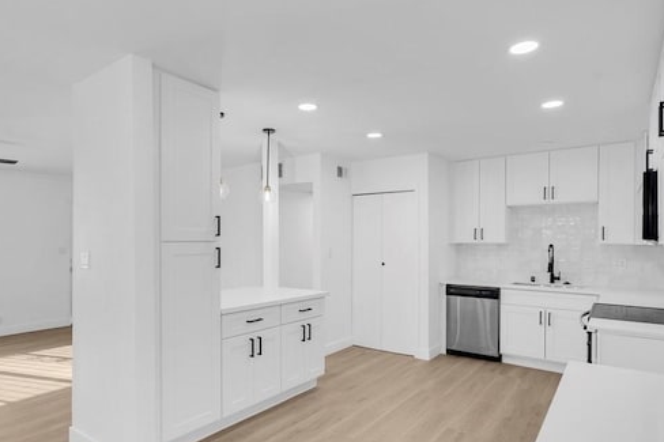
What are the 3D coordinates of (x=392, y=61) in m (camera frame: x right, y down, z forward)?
(0.35, -0.93, 2.63)

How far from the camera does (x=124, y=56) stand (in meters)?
2.50

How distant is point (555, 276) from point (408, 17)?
13.6 ft

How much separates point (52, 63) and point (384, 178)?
374 centimetres

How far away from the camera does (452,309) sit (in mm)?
5327

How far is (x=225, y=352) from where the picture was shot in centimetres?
307

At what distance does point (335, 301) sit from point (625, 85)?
11.8ft

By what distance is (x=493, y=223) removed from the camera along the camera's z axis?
5.38 meters

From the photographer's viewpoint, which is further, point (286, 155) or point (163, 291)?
point (286, 155)

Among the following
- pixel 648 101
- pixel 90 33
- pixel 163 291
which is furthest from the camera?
pixel 648 101

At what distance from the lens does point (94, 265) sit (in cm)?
269

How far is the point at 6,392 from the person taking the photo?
396 centimetres

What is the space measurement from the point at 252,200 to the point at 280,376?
3.21 metres

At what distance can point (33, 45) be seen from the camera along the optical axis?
7.71 ft

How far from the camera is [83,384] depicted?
108 inches

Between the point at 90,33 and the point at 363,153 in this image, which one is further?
the point at 363,153

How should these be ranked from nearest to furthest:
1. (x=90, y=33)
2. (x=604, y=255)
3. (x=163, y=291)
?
(x=90, y=33) < (x=163, y=291) < (x=604, y=255)

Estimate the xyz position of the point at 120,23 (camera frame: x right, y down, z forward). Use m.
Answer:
(-1.02, -0.95, 2.14)

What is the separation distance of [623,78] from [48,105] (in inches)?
161

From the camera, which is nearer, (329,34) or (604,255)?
(329,34)

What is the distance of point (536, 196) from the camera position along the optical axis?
5.09 m

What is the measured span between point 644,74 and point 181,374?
345cm

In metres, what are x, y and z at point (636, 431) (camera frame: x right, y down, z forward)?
(0.77, 0.53, 1.11)
